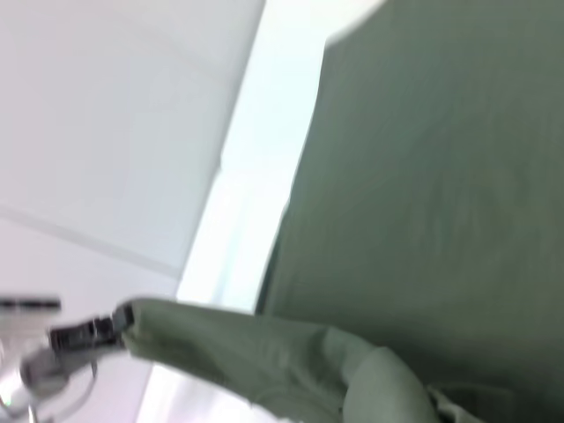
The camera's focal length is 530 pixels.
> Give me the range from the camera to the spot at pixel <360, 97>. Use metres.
roughly 0.628 m
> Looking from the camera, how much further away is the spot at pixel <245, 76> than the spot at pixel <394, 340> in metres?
roughly 0.675 m
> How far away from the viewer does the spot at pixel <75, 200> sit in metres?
roughly 0.898 m
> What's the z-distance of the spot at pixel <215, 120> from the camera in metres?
roughly 1.057 m
